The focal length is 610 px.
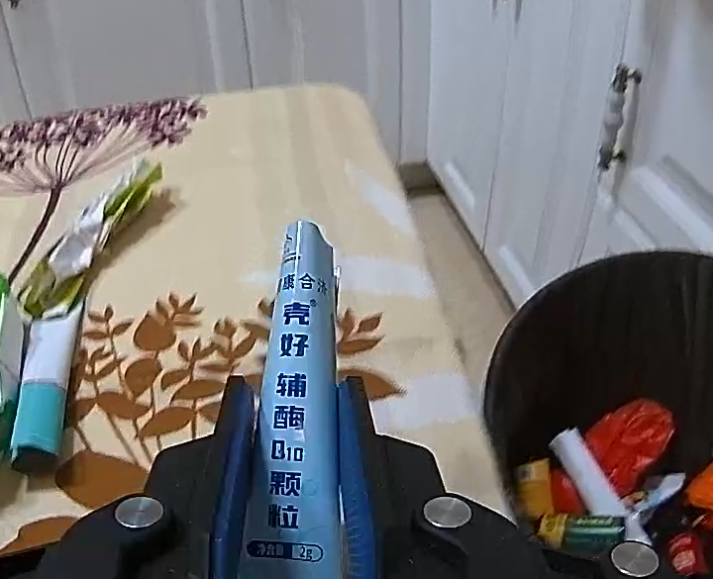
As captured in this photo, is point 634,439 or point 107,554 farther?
point 634,439

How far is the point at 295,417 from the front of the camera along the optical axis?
4.45 inches

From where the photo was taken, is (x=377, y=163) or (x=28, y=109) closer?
(x=377, y=163)

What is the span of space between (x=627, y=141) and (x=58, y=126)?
53.2cm

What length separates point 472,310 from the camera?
110.0 centimetres

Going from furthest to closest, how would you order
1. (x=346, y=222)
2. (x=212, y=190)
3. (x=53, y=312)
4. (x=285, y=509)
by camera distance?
(x=212, y=190) > (x=346, y=222) > (x=53, y=312) > (x=285, y=509)

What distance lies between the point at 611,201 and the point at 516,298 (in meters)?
0.342

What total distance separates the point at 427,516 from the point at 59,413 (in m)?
0.145

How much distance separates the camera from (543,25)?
2.275 ft

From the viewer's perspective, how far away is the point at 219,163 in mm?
309

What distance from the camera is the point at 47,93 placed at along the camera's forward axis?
0.999 meters

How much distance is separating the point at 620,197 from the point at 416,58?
2.115ft

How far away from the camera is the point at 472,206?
3.570ft

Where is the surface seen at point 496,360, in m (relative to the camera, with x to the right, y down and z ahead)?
(0.073, 0.037, 0.310)

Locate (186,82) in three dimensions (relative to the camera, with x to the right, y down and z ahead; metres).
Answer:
(-0.315, -0.387, 1.067)

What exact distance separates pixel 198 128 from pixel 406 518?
0.998ft

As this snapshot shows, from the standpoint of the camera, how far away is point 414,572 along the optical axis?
2.94 inches

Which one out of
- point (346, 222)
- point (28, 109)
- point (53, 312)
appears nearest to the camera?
point (53, 312)

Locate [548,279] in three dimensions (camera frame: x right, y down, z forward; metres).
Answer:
(0.273, -0.011, 0.839)

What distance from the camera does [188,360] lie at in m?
0.211

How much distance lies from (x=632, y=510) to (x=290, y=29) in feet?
3.220

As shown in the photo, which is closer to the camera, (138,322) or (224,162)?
(138,322)

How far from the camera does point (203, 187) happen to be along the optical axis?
0.962ft
